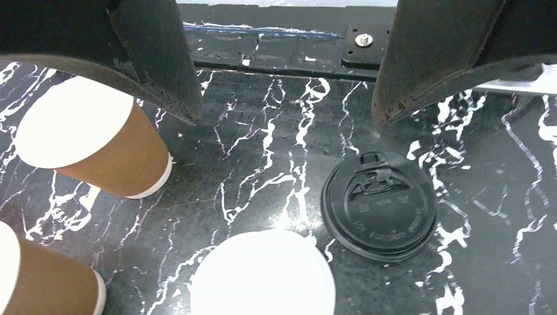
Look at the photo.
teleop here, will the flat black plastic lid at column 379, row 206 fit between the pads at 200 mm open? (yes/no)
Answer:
Yes.
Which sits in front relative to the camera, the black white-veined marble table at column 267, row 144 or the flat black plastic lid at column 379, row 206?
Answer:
The flat black plastic lid.
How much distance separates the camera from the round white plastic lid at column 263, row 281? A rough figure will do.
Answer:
About 204 mm.
